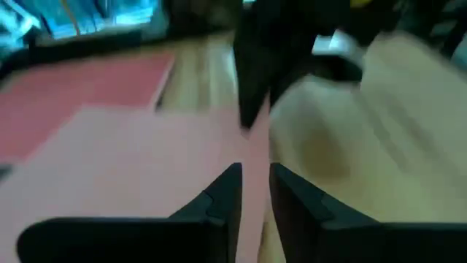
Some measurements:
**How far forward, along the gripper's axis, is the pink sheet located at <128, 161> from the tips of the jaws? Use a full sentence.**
Looking down the gripper's axis, the fingertips are behind the pink sheet located at <128, 161> by 15.4cm.

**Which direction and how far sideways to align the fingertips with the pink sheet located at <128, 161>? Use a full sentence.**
The side offset from the fingertips to the pink sheet located at <128, 161> works out to 13.8cm to the left.

